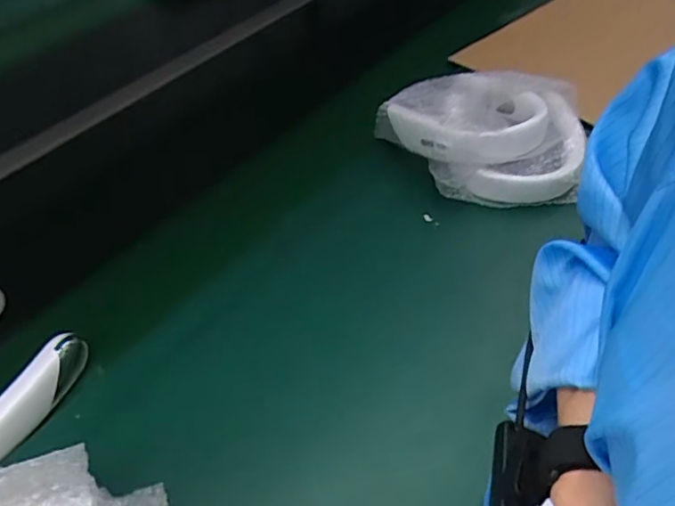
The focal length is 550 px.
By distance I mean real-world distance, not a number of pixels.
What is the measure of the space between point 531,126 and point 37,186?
2.774 ft

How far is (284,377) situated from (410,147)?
13.83 inches

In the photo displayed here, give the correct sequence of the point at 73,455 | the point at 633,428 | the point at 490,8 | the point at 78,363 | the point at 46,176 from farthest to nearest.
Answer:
the point at 490,8 → the point at 46,176 → the point at 78,363 → the point at 73,455 → the point at 633,428

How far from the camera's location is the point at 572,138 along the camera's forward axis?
74.9 cm

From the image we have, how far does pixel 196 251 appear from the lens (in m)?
1.285

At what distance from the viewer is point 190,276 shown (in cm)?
124.9

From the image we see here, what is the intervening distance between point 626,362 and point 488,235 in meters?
0.531

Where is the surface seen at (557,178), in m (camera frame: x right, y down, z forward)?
(0.287, -0.097, 0.722)

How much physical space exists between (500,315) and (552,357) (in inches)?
17.37

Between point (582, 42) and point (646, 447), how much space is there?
124.3 cm

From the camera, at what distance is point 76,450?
0.411 metres

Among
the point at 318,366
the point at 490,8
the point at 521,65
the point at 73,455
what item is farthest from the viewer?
the point at 490,8

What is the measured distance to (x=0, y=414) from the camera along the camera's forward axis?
52.1cm

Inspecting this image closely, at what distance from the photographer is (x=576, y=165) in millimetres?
724

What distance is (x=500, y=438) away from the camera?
0.327 metres

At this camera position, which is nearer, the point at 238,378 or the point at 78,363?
the point at 78,363

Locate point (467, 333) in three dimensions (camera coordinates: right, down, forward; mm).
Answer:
(177, 110, 759)

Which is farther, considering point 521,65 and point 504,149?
point 521,65

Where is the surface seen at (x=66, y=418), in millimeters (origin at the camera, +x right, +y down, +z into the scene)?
(-266, 162, 543)

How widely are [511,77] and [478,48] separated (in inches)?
12.27

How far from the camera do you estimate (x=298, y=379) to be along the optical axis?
699 mm

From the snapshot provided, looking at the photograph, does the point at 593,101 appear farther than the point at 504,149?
Yes

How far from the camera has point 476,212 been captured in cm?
73.6
